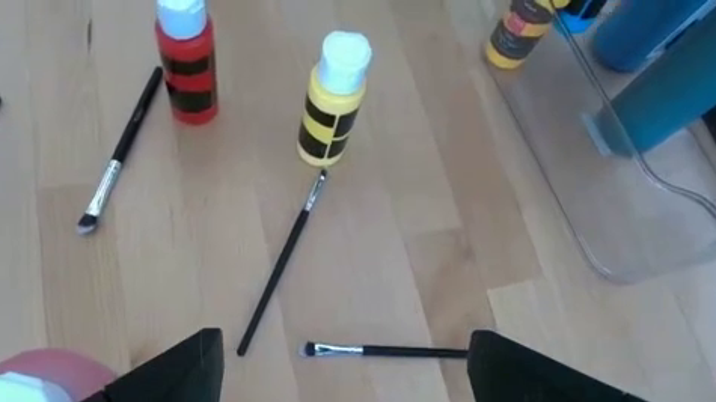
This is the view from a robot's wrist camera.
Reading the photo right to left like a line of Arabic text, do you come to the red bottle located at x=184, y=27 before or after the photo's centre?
after
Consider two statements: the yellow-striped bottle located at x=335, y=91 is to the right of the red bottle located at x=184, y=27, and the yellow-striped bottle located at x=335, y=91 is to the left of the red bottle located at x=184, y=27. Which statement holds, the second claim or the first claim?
the first claim
